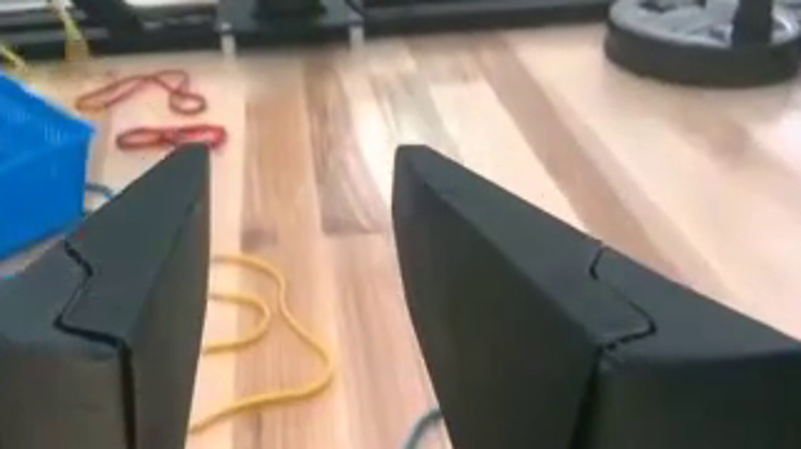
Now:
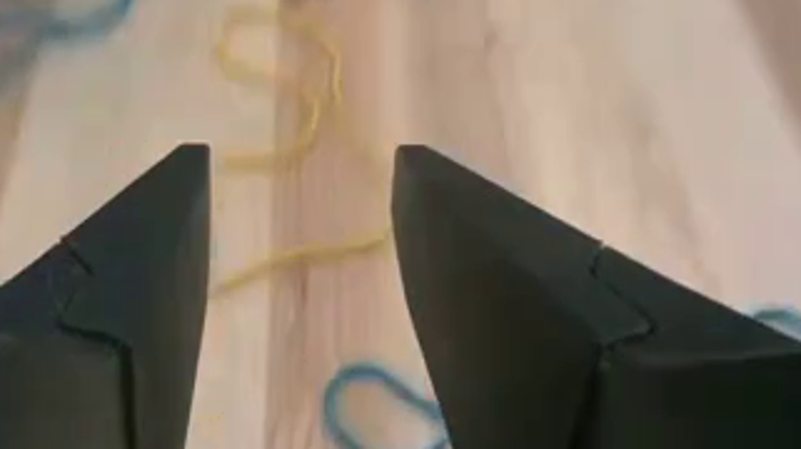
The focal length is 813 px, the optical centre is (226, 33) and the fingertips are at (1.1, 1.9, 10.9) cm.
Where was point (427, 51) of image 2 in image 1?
[351, 274]
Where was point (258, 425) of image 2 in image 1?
out of view
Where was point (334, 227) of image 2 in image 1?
[281, 383]
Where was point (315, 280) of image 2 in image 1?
[267, 418]
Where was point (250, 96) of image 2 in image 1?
[220, 306]
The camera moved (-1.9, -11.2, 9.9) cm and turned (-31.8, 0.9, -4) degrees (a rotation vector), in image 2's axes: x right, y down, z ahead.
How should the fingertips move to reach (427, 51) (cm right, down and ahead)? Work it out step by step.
Same point in image 1: (351, 274)
Lens distortion: small
Without the rotation = (351, 274) rotated by (31.8, -0.9, 4) degrees = (336, -181)
Disparity in y = -181 − 51 = -232 px
Pixels from centre = -181 − 33 = -214 px
Depth = (focal length × move down − pixels from centre × move ahead) / disparity = (813 × (-11.2) − (-214) × 9.9) / (-232) = (-9105.6 − (-2118.6)) / (-232) = -6987 / (-232) = 30.1 cm
Right of the camera = (x − centre x) × depth / focal length = (427 − 226) × 30.1 / 813 = 7.4 cm
Down from the camera = (y − centre y) × depth / focal length = (51 − 33) × 30.1 / 813 = 0.7 cm
Offset = (right, down, depth) − fingertips = (7.4, 0.7, 30.1) − (1.1, 1.9, 10.9) = (6.3, -1.2, 19.2) cm
Would the fingertips close on that exact spot? no
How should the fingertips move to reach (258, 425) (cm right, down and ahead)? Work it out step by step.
Same point in image 1: out of view, so can't triangulate
Depth ≈ 21.7 cm
Right of the camera = (x − centre x) × depth / focal length = (258 − 226) × 21.7 / 813 = 0.9 cm
Down from the camera = (y − centre y) × depth / focal length = (425 − 33) × 21.7 / 813 = 10.5 cm
Offset = (right, down, depth) − fingertips = (0.9, 10.5, 21.7) − (1.1, 1.9, 10.9) = (-0.2, 8.6, 10.8) cm
Would the fingertips close on that exact spot? no
